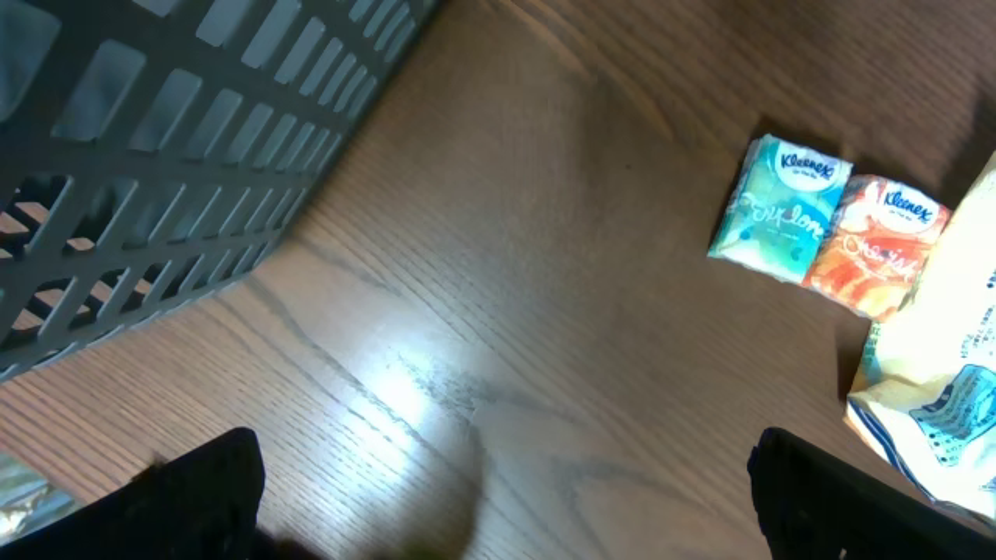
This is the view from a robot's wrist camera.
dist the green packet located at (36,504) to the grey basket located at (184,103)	373 mm
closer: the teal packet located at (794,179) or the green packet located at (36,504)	the teal packet
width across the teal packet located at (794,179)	54 mm
